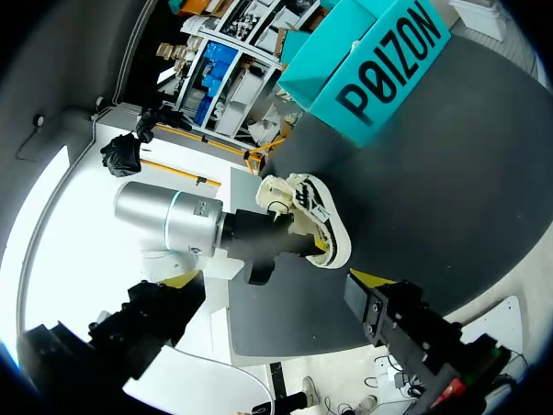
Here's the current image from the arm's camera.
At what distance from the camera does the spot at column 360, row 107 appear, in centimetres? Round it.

29 centimetres

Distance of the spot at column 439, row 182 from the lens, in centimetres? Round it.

21 centimetres

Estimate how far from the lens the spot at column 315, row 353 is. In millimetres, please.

321 millimetres

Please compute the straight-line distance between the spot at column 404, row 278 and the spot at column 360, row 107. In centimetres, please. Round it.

30 centimetres

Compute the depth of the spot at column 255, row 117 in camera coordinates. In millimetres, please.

2460 millimetres

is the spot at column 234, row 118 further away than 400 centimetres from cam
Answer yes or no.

No

